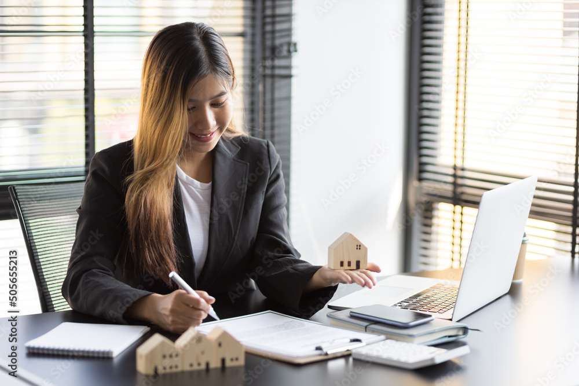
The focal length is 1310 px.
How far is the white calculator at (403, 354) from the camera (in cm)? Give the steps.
Opposite edges: (351, 350), (469, 352)
Physical size ≈ 18.2 cm
Apparent size = √((469 − 351)² + (352 − 350)²) = 118 px
Distance from the camera = focal length × physical size / apparent size = 1310 × 18.2 / 118 = 202.1 cm
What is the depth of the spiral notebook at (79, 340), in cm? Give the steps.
Opposite edges: (25, 346), (149, 328)
Physical size ≈ 20.0 cm
Apparent size = √((149 − 25)² + (346 − 328)²) = 125 px
Distance from the camera = focal length × physical size / apparent size = 1310 × 20.0 / 125 = 209.6 cm
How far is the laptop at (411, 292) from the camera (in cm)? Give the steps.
Opposite edges: (347, 308), (532, 177)
Physical size ≈ 39.9 cm
Apparent size = √((532 − 347)² + (308 − 177)²) = 227 px
Distance from the camera = focal length × physical size / apparent size = 1310 × 39.9 / 227 = 230.3 cm
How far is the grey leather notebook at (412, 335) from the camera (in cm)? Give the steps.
Opposite edges: (330, 320), (467, 335)
Physical size ≈ 22.2 cm
Apparent size = √((467 − 330)² + (335 − 320)²) = 138 px
Distance from the camera = focal length × physical size / apparent size = 1310 × 22.2 / 138 = 210.7 cm
